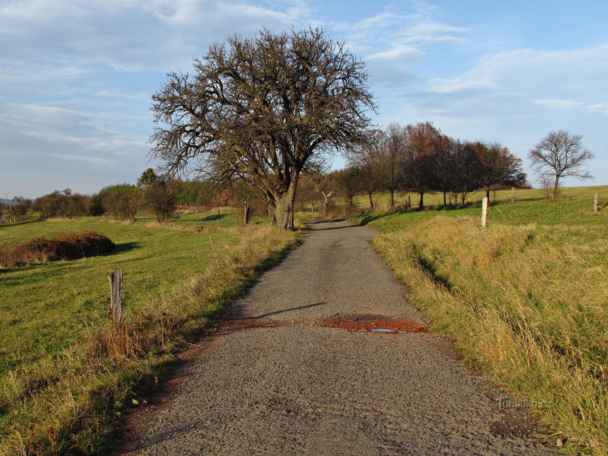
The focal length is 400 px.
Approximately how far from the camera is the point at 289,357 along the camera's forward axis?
5133mm

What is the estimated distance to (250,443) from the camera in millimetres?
3203

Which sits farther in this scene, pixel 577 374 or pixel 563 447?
pixel 577 374

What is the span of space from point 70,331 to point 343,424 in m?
7.85

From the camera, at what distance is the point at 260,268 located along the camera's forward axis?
1239 cm

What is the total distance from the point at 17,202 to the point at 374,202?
226 feet

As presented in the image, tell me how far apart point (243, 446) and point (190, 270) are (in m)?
14.1

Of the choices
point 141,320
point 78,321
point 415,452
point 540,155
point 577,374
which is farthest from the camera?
point 540,155

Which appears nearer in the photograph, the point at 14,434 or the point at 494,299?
the point at 14,434

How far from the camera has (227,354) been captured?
5.36 metres

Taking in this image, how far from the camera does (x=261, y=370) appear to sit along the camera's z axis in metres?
4.73

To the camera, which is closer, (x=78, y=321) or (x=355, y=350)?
(x=355, y=350)

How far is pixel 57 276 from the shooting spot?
62.1 ft

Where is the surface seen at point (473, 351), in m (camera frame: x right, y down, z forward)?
(2.20, 1.60, 5.17)

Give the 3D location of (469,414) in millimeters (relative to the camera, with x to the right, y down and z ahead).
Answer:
(1517, 1705, 3640)

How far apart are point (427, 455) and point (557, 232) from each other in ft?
43.4

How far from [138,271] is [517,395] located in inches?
681

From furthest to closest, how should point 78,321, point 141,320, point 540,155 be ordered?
point 540,155
point 78,321
point 141,320

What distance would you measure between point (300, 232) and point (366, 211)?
22803mm

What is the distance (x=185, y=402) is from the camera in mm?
3995

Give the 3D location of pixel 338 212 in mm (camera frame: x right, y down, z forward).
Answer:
(4110, -1855, 47436)

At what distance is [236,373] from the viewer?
4708mm

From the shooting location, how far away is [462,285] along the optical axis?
9.11 meters
